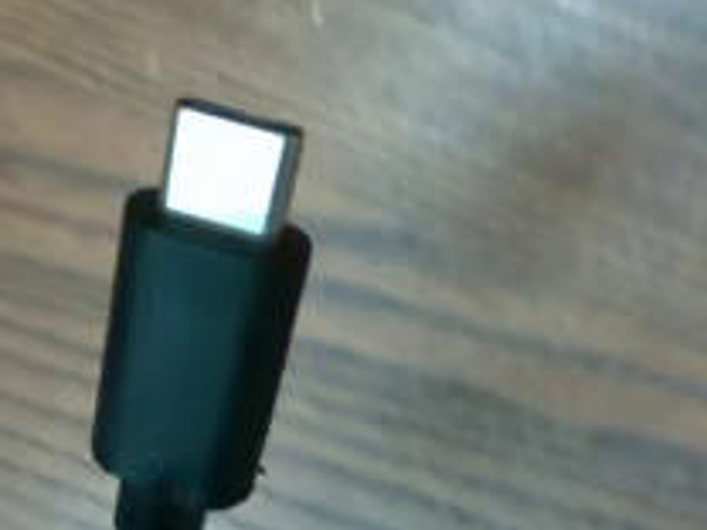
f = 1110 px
Prompt: Depth reading at the spot at <83, 164> in m?
Response: About 0.221 meters

Prompt: Do you think the spot at <565, 443> or the spot at <253, 168> is closer to the camera?
Response: The spot at <253, 168>

Prompt: How far does the camera sit from the spot at <1, 18> in m?
Response: About 0.221 meters

